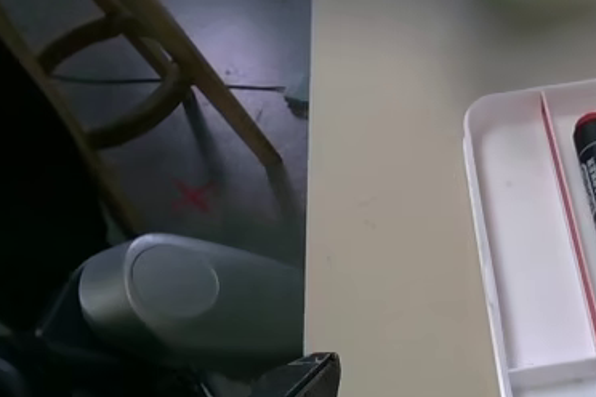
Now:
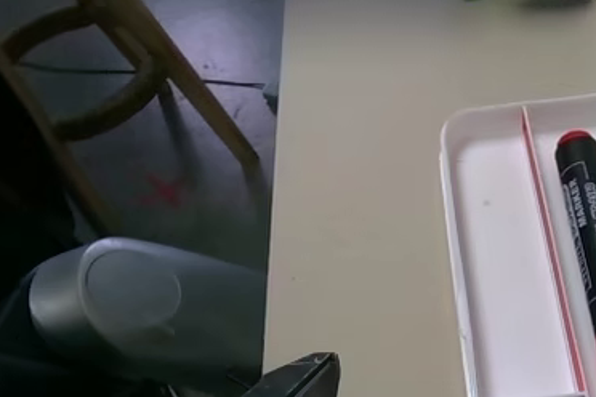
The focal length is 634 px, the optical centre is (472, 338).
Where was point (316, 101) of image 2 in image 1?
[344, 94]
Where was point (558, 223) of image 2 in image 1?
[577, 199]
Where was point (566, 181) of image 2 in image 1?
[584, 160]
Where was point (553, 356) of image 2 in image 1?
[576, 323]
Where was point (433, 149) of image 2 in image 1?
[456, 135]
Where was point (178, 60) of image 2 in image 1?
[202, 66]
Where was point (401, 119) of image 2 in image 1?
[425, 108]
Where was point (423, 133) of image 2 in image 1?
[447, 121]
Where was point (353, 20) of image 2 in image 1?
[376, 16]
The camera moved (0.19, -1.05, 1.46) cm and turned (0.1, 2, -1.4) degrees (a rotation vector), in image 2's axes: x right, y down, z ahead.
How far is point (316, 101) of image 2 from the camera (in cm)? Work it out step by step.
In image 1: (344, 94)
Lens distortion: small
Corrected for the turn = (344, 94) rotated by (-0.1, -2, 1.4) degrees = (327, 90)
Disparity in x = 327 - 316 = 11 px
Pixels from centre = 327 - 472 = -145 px
Depth = (focal length * move right - pixels from centre * move ahead) / disparity = (634 * 0.19 - (-145) * 1.46) / 11 = (120.46 - (-211.7)) / 11 = 332.16 / 11 = 30.2 cm
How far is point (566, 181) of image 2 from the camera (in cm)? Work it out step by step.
In image 1: (584, 160)
Lens distortion: small
Corrected for the turn = (584, 160) rotated by (-0.1, -2, 1.4) degrees = (566, 165)
Disparity in y = 165 - 181 = -16 px
Pixels from centre = 165 - 338 = -173 px
Depth = (focal length * move down - pixels from centre * move ahead) / disparity = (634 * (-1.05) - (-173) * 1.46) / (-16) = (-665.7 - (-252.58)) / (-16) = -413.12 / (-16) = 25.8 cm
